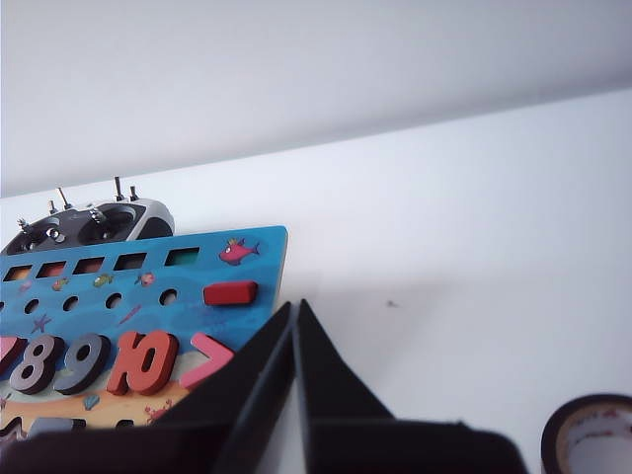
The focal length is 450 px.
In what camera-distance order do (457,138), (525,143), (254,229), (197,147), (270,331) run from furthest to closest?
(197,147), (457,138), (525,143), (254,229), (270,331)

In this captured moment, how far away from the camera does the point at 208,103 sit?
0.573 meters

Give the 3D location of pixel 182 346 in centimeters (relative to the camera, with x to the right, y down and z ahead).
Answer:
(-8.6, 6.7, 27.7)

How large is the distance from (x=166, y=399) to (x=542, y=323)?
223mm

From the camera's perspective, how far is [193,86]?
0.562 m

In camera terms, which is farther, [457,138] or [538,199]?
[457,138]

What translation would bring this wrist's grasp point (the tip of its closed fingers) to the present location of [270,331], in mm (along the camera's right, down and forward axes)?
(-5, 0, -21)

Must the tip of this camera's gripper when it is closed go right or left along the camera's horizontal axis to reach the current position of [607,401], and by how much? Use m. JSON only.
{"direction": "right", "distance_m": 0.137}

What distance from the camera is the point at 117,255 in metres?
0.344

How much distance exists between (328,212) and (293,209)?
0.042 m

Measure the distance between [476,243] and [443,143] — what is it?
6.74 inches

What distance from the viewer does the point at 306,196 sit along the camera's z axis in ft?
1.543

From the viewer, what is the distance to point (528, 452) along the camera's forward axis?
8.31 inches

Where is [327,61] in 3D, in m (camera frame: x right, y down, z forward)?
(0.005, -0.201, 0.516)

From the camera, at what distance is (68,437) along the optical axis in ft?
0.202

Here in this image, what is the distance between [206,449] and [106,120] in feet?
2.111

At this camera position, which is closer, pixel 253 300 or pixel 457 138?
pixel 253 300

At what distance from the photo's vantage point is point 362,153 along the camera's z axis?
0.509 metres

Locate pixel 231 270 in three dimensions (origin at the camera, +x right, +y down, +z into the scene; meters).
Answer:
(-0.061, 0.022, 0.301)

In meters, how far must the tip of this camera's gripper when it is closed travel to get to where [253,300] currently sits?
0.149

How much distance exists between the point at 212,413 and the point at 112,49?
0.578m

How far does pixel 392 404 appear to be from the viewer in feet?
0.819

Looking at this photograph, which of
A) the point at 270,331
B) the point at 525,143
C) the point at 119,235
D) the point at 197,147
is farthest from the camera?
the point at 197,147

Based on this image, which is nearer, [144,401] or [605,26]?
[144,401]

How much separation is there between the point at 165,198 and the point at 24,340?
0.281m

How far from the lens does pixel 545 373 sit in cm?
24.0

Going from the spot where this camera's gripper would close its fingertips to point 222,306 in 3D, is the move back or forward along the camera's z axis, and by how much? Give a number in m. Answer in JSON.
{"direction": "forward", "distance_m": 0.149}
